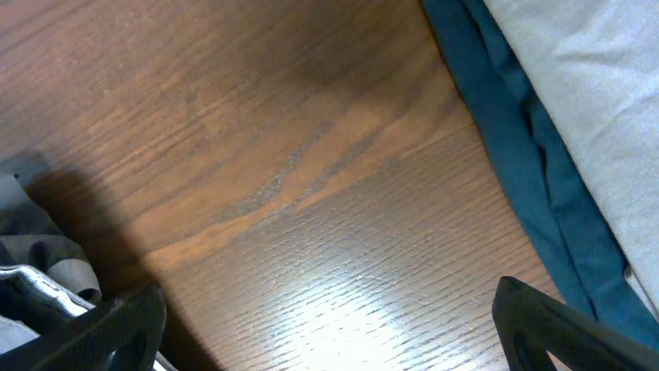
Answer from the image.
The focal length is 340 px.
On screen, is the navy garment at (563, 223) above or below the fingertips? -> Above.
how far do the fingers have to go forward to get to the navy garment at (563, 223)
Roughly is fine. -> Approximately 9 cm.
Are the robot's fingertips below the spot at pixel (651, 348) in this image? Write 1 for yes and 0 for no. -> 0.
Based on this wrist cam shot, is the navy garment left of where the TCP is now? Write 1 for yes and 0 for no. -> 0
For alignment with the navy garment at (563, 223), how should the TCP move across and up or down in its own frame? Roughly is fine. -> Right by 14 cm, then down by 3 cm.
